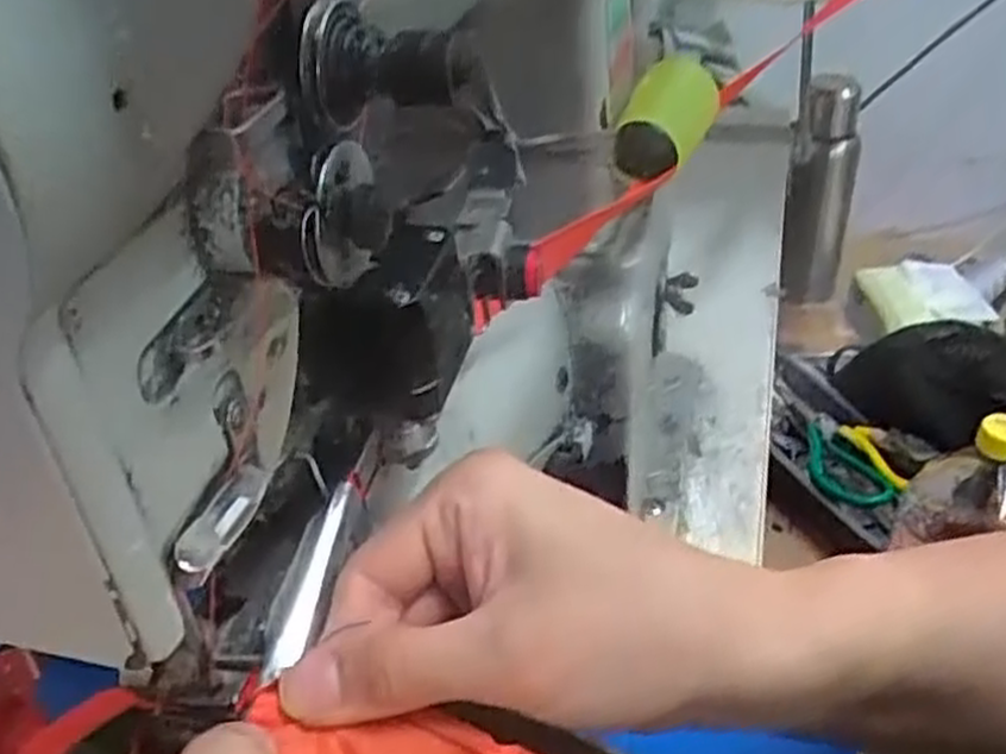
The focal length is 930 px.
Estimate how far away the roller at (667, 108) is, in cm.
46.0
